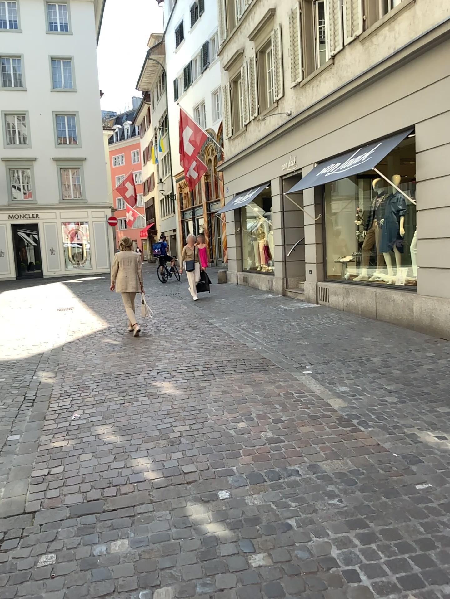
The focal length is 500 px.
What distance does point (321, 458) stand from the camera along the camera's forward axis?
3.37 meters

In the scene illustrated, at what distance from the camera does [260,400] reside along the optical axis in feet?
15.1

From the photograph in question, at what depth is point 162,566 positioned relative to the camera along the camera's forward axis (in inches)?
92.4

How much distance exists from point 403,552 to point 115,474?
1817mm

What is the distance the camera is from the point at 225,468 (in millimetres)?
3293

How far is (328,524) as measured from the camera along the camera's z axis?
103 inches

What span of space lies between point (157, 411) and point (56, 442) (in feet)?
2.89

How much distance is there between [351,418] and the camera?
161 inches

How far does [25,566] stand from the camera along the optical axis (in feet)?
7.90

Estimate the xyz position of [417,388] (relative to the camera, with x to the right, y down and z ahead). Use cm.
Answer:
(184, 87, 481)

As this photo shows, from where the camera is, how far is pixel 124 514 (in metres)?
2.82

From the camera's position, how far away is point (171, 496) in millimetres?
2979

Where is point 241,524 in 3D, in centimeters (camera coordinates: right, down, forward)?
(8, 120, 265)

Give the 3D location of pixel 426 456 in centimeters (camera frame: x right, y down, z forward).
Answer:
(136, 107, 338)
